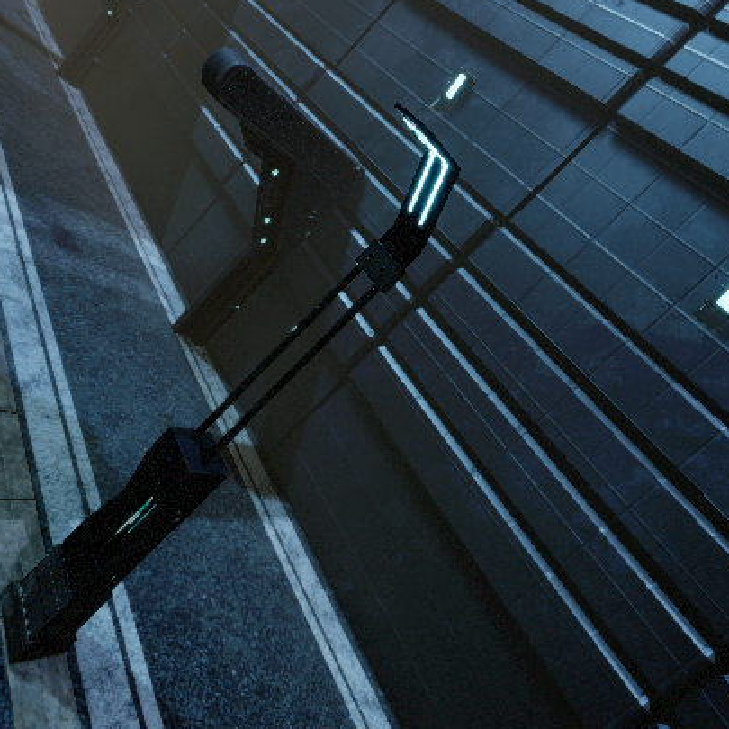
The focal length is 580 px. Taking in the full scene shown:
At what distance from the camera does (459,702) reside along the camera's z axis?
8356 mm

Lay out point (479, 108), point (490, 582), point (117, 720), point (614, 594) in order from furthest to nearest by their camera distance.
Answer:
point (479, 108) → point (490, 582) → point (614, 594) → point (117, 720)

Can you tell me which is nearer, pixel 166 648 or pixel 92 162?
pixel 166 648

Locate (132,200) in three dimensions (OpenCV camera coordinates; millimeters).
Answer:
(-6148, -4395, 14773)

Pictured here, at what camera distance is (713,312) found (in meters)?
7.50

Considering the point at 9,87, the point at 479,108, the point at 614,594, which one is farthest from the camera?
the point at 9,87

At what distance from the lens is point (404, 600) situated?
9.01 m

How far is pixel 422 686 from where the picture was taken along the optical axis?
28.4 ft

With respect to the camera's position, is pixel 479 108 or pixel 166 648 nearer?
pixel 166 648

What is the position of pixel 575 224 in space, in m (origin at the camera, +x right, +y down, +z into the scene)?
(3.25, -2.21, 8.66)

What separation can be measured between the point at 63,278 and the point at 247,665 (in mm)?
6881

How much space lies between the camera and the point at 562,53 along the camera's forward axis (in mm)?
9072

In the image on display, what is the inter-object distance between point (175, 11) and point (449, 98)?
10.9 m

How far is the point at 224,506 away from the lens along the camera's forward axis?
9.10 m

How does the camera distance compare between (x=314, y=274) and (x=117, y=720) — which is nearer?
(x=117, y=720)

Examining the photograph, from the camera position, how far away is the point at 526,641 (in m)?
7.90

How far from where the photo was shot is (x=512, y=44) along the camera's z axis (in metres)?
9.62

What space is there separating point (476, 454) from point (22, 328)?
22.4 feet

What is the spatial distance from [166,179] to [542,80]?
384 inches

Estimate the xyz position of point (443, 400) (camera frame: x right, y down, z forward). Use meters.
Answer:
(1.22, 0.49, 9.04)

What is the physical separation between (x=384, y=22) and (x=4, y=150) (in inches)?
335

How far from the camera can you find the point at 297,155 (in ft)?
31.5

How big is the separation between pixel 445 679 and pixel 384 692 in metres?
1.04
